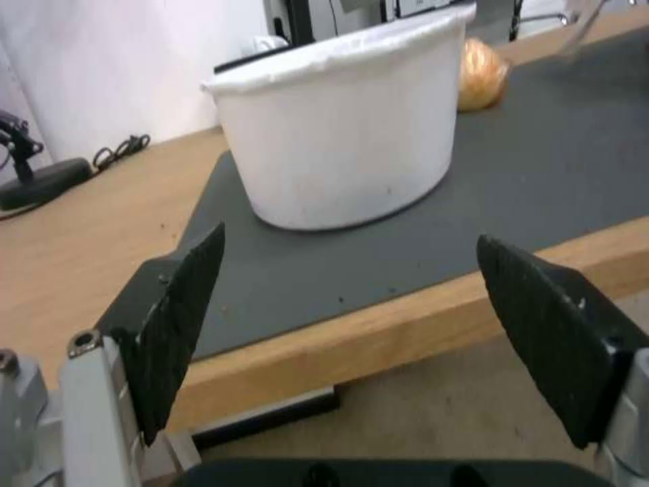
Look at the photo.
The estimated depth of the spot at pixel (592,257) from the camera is 17.1 centimetres.
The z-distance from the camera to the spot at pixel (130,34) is 69.8 centimetres.
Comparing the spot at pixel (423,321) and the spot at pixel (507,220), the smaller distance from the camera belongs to the spot at pixel (423,321).
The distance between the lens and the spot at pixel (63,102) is 72.5 centimetres.
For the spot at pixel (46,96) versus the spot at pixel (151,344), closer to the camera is the spot at pixel (151,344).
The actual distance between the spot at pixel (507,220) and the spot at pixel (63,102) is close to 89.6 centimetres.
